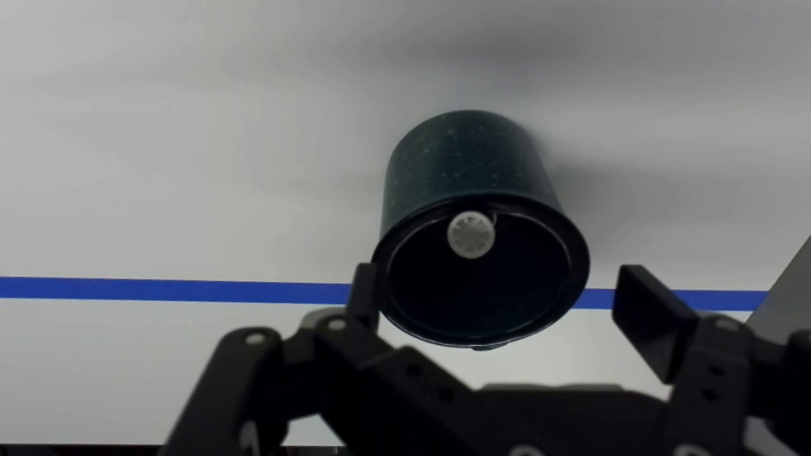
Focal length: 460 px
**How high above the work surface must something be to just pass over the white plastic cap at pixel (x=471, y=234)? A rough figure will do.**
around 107 mm

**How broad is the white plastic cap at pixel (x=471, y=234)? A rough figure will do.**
around 19 mm

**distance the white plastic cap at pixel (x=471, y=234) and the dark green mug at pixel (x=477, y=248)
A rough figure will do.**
around 6 mm

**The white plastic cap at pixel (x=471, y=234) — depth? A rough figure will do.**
around 186 mm

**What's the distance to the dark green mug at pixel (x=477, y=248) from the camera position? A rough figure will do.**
around 186 mm

